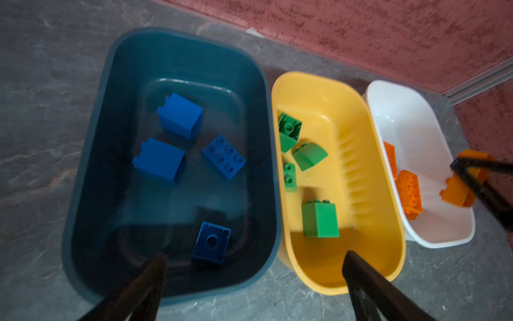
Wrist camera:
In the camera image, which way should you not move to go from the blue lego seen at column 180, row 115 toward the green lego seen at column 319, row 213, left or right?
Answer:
left
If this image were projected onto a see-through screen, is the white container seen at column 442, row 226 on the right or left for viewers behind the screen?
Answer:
left
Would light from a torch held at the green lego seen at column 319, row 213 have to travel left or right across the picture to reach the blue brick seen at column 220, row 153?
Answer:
left
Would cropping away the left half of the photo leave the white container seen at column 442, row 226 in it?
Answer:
yes
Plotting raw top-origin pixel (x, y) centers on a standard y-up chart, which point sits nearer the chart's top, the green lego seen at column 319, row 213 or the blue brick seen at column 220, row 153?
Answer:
the green lego
